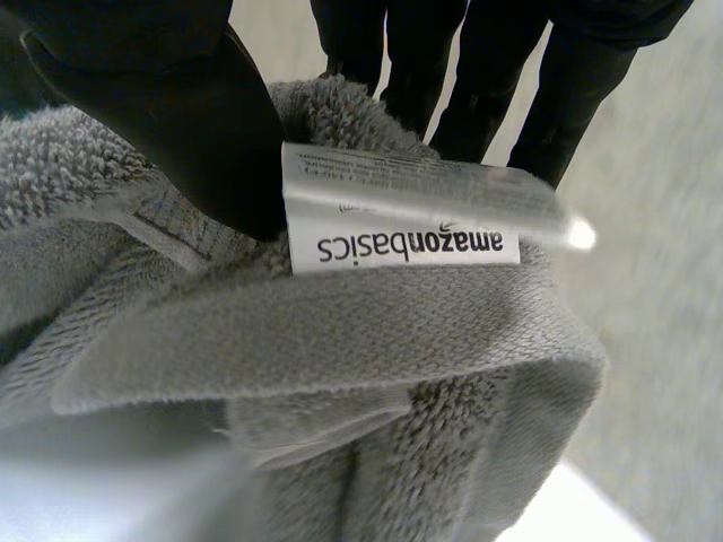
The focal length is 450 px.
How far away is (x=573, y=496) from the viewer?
1.823 ft

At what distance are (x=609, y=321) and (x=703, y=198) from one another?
0.182 metres

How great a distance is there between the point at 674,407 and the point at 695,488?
0.105 meters

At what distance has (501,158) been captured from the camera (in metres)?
0.622

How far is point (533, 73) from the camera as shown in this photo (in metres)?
0.587

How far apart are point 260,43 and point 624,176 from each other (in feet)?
2.034

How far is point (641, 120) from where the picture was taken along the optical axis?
1.778 feet

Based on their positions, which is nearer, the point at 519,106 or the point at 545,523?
the point at 545,523

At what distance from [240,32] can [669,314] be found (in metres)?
0.807

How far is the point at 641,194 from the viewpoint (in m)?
0.550

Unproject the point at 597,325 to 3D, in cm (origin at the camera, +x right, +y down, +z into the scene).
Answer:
(31.7, 7.8, 58.7)

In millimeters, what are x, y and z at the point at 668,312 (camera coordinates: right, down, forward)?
(387, 56, 550)

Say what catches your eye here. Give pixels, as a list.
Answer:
- label (402, 243)
- towel (339, 328)

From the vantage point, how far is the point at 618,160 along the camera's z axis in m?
0.557

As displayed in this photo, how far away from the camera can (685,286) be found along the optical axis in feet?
1.768

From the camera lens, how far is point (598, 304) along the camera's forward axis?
58.4 centimetres
